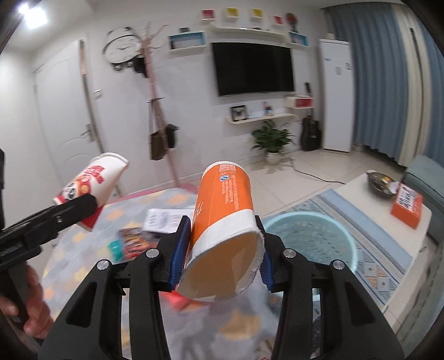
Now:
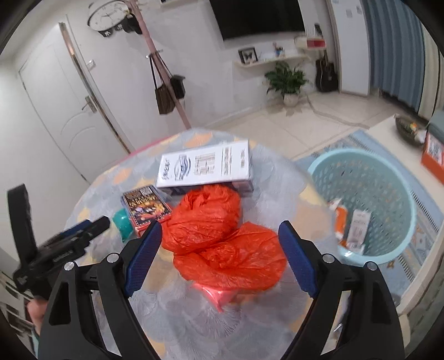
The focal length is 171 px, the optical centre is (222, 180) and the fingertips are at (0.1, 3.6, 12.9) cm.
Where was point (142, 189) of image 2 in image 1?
[133, 229]
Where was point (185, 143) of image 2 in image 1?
[168, 199]
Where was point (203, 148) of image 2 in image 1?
[181, 208]
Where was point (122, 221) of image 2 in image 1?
[114, 249]
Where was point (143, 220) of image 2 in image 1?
[134, 250]
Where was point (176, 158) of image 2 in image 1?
[160, 212]
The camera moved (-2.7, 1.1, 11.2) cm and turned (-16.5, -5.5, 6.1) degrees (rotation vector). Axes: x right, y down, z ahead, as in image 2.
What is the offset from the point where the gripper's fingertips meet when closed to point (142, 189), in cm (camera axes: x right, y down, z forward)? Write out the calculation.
Match in image 1: (133, 229)
Lens distortion: too large to triangulate
Depth ≈ 25.2 cm
Right of the camera ≈ -12.7 cm
Down from the camera ≈ 1.5 cm
Offset = (right, down, depth) − fingertips = (-12.7, 1.5, 25.2) − (0.1, 3.6, 12.9) = (-12.8, -2.1, 12.3) cm
Between the fingers? no
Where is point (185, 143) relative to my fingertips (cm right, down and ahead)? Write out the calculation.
Match in image 1: (168, 199)
Lens distortion: too large to triangulate
Depth ≈ 34.2 cm
Right of the camera ≈ -7.6 cm
Down from the camera ≈ -7.6 cm
Offset = (right, down, depth) − fingertips = (-7.6, -7.6, 34.2) − (0.1, 3.6, 12.9) = (-7.7, -11.2, 21.3) cm
Between the fingers? no
